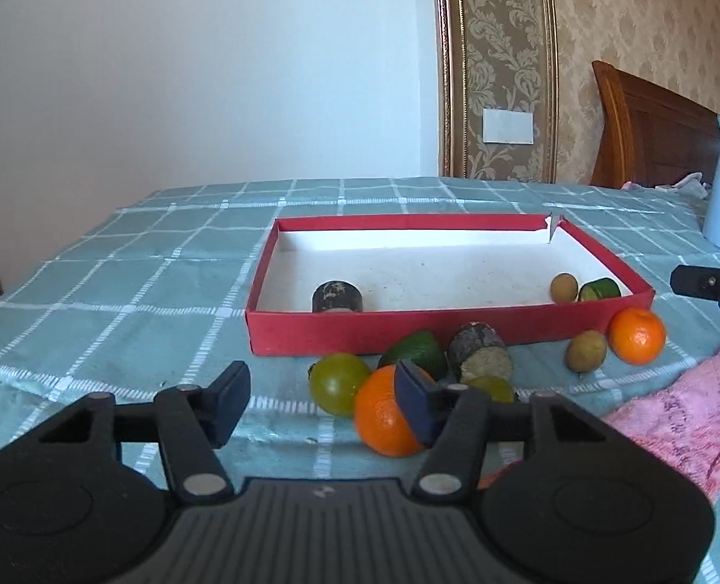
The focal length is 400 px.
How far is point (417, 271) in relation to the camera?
0.36m

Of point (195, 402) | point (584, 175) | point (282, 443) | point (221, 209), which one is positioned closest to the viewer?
point (195, 402)

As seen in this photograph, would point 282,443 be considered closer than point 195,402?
No

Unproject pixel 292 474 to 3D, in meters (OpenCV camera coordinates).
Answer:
(-0.030, 0.085, 0.170)

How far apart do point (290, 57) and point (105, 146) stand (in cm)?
48.1

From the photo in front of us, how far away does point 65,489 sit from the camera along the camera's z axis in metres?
0.05

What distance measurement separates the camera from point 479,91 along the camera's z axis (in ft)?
2.91

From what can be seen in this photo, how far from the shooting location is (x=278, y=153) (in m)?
0.90

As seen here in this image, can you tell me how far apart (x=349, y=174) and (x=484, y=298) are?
0.73 meters

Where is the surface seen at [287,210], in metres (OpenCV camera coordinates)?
(-0.102, -0.116, 0.556)

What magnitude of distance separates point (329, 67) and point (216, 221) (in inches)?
22.06

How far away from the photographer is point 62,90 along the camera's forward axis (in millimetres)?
654

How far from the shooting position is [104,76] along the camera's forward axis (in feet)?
2.24

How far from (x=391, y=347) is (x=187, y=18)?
88.8 centimetres

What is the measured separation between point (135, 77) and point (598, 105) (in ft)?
4.52

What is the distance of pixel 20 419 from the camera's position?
17.2 cm

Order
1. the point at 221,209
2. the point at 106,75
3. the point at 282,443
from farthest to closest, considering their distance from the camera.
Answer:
the point at 106,75 → the point at 221,209 → the point at 282,443

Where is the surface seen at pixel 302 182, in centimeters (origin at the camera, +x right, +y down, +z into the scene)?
(-10.2, -19.8, 70.8)

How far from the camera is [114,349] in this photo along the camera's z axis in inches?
9.87

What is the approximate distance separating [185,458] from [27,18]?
3.644 feet

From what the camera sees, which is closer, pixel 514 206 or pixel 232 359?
pixel 232 359

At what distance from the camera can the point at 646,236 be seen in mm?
481

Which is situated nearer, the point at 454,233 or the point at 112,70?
the point at 454,233
